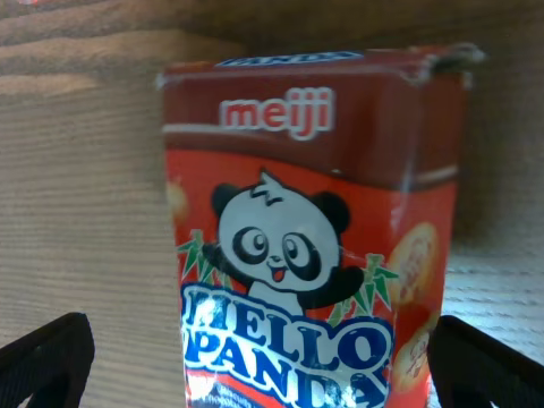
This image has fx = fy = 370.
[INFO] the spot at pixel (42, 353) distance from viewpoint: 3in
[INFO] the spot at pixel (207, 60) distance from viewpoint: 5in
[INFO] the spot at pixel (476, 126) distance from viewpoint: 4in
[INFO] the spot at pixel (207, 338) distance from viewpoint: 4in
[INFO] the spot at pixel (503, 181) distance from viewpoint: 4in
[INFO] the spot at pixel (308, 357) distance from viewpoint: 3in
